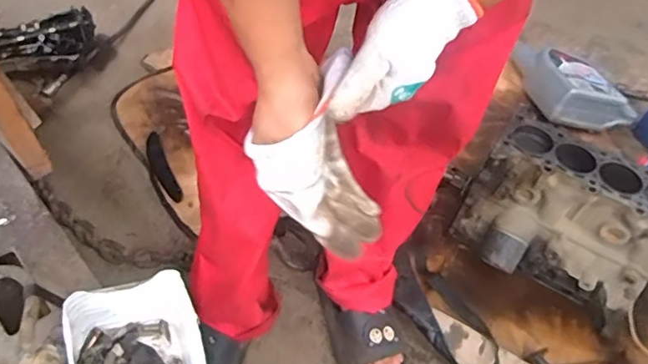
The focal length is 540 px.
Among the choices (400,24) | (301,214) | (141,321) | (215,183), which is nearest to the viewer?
(400,24)

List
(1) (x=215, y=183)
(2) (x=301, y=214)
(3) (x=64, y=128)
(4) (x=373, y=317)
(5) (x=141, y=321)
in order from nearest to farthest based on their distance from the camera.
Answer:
(2) (x=301, y=214) → (5) (x=141, y=321) → (1) (x=215, y=183) → (4) (x=373, y=317) → (3) (x=64, y=128)

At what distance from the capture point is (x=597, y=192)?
38.44 inches

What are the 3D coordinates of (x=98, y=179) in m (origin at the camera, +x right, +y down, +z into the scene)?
(-0.472, -0.004, 1.071)

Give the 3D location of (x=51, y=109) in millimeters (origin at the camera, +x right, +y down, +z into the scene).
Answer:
(-630, -166, 1169)

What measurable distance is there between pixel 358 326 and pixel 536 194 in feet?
1.342

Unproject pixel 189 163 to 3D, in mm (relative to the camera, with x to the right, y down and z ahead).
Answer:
(-287, -40, 1111)

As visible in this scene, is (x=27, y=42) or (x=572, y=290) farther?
(x=27, y=42)

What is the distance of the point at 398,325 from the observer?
0.978 metres

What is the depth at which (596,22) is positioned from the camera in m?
1.815

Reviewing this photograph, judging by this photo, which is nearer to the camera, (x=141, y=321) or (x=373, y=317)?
(x=141, y=321)

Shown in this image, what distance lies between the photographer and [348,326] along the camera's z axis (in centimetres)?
91.2

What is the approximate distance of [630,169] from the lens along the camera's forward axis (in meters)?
1.015

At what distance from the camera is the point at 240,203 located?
68.3cm

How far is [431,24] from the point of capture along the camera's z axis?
43.3cm

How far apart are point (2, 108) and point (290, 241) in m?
0.562

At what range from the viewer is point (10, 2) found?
1452 millimetres

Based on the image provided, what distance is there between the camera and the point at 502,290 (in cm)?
108.7

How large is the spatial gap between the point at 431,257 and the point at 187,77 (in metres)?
0.673

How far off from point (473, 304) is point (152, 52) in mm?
970

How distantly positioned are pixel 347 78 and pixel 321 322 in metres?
0.621

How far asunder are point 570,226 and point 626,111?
0.569m

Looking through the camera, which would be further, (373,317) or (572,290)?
(572,290)
